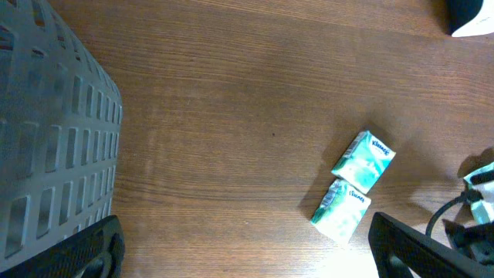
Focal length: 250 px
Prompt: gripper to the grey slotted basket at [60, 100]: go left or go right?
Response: Confirmed: left.

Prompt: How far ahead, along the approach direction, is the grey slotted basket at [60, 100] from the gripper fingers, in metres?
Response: Something like 0.072 metres.

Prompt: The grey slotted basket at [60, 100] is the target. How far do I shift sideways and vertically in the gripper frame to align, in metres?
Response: It's 0.111 metres left and 0.028 metres up in the gripper's frame.

